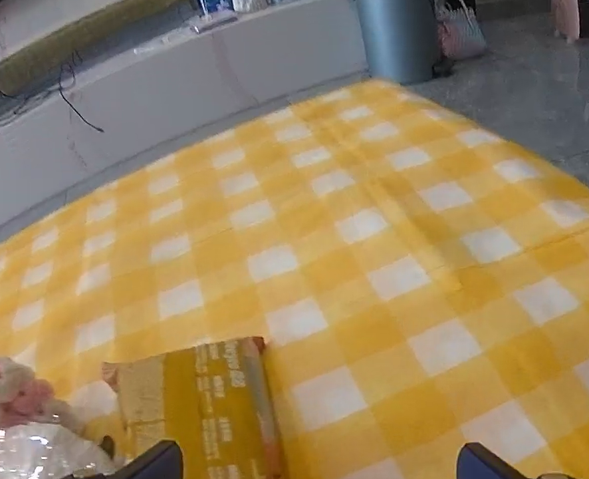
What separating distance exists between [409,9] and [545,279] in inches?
53.17

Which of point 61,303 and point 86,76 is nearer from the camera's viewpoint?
point 61,303

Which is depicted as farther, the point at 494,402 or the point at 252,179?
the point at 252,179

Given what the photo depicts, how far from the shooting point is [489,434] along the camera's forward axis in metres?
0.187

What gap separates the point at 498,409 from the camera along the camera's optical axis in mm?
195

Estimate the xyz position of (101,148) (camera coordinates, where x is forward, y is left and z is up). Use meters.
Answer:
(1.514, 0.617, 0.312)

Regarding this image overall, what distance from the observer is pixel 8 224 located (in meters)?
1.496

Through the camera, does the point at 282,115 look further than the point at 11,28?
No

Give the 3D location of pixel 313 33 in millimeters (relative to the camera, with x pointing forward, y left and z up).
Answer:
(1541, -53, 679)

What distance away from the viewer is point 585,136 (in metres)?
1.097

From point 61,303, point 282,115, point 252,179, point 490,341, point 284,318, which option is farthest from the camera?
point 282,115

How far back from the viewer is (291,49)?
1.553 m

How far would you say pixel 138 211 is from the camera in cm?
40.6

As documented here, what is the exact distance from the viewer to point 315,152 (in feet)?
1.333

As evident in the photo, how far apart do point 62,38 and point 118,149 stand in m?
0.481

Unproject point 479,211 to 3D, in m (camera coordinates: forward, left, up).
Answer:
(0.301, -0.116, 0.021)

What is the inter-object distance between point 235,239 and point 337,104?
8.16 inches

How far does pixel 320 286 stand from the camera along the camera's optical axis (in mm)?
284

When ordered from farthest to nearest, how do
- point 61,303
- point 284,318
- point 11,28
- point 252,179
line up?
point 11,28
point 252,179
point 61,303
point 284,318

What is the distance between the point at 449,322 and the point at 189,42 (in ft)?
4.674

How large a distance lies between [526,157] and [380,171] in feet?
0.364

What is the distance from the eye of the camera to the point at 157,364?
8.91 inches

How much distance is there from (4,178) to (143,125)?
0.493m
